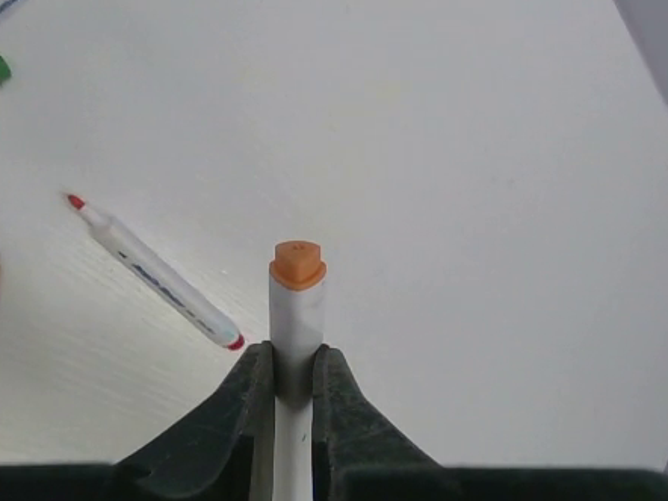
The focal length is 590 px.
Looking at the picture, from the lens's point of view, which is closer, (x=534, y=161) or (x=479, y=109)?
(x=479, y=109)

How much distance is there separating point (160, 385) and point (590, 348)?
0.408 m

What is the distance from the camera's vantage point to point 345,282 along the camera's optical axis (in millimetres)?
353

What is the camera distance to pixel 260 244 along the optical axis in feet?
1.034

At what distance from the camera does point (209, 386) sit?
0.996 ft

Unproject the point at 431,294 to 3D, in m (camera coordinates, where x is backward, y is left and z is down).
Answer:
(-0.401, -0.066, 0.030)

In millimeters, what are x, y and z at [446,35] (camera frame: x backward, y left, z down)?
(-386, -71, -135)

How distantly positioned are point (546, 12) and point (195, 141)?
0.979 feet

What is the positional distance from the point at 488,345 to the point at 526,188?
12.2 centimetres

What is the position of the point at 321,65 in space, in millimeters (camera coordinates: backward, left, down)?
(-329, 7, -100)

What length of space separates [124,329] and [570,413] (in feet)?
1.375

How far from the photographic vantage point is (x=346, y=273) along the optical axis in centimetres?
35.3

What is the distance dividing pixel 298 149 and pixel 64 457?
19.3 cm

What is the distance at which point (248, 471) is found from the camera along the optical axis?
7.7cm

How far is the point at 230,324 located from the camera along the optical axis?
0.989ft

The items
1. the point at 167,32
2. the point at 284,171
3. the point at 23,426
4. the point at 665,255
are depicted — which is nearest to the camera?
the point at 23,426

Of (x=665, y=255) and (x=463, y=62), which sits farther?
(x=665, y=255)

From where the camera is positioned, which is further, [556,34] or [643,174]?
[643,174]

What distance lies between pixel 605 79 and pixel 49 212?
449 mm

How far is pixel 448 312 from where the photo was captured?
1.354 ft

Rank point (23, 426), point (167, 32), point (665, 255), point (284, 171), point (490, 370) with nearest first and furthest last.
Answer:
point (23, 426) < point (167, 32) < point (284, 171) < point (490, 370) < point (665, 255)

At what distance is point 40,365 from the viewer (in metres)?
0.251

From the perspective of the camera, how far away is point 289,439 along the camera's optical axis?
0.151 metres
